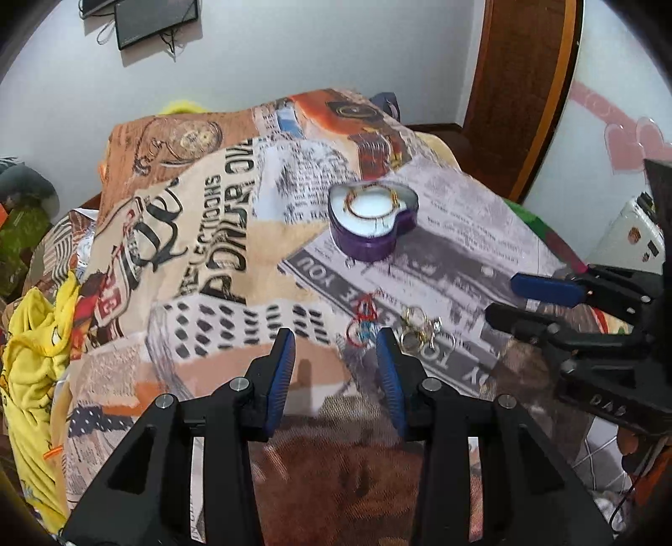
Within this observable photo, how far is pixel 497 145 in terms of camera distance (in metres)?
1.527

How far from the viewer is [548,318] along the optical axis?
0.093 meters

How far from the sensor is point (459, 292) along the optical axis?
0.212 metres

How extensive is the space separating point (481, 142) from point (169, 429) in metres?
2.295

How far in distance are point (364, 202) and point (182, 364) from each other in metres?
0.237

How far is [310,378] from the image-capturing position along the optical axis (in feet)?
0.481

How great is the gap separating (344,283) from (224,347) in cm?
11.9

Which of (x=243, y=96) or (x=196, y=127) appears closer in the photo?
(x=196, y=127)

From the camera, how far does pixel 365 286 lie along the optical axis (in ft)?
0.754

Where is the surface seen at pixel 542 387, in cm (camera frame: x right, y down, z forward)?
(16.0, 9.1, 13.8)

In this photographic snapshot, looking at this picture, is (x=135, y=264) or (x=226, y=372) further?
(x=135, y=264)

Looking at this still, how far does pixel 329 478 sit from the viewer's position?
0.107m

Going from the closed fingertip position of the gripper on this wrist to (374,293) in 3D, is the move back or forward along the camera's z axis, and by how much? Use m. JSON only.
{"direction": "forward", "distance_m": 0.093}

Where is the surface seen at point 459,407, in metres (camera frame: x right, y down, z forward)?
(0.037, 0.042, 0.065)

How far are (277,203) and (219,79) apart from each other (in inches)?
47.27

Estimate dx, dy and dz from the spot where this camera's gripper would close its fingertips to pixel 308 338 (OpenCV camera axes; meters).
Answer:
(-0.019, 0.013, 0.048)

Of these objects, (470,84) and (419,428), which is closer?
(419,428)

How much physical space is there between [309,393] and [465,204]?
0.293m

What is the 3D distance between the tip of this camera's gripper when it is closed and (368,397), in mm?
48

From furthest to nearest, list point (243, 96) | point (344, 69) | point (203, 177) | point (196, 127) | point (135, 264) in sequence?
1. point (344, 69)
2. point (243, 96)
3. point (196, 127)
4. point (203, 177)
5. point (135, 264)

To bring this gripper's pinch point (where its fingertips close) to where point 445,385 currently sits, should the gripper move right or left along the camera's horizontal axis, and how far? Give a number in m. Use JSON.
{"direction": "right", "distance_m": 0.037}

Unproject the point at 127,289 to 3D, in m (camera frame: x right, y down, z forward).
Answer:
(-0.235, 0.020, 0.219)

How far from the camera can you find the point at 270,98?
1.137 meters

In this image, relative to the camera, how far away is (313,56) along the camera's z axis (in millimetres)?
1032

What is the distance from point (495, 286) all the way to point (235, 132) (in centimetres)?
56.7

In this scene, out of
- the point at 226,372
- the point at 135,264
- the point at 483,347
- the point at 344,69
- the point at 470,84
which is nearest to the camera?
the point at 226,372

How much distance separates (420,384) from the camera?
7.8cm
